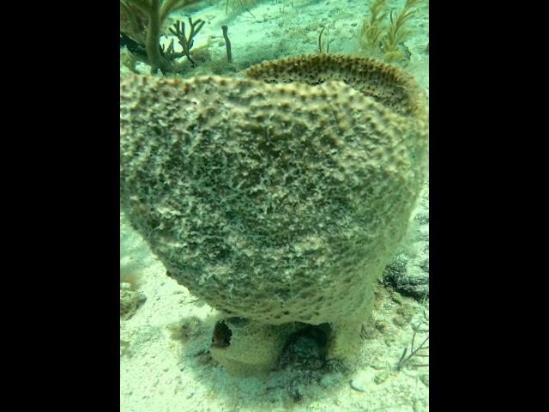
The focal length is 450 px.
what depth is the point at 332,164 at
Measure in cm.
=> Approximately 62.0 centimeters
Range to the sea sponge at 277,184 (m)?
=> Approximately 0.621 meters
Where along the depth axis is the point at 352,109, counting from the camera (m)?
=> Approximately 0.604 meters
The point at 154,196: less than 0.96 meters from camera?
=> Yes
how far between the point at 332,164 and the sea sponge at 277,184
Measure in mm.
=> Approximately 81 millimeters
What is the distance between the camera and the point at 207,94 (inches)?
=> Approximately 23.4 inches
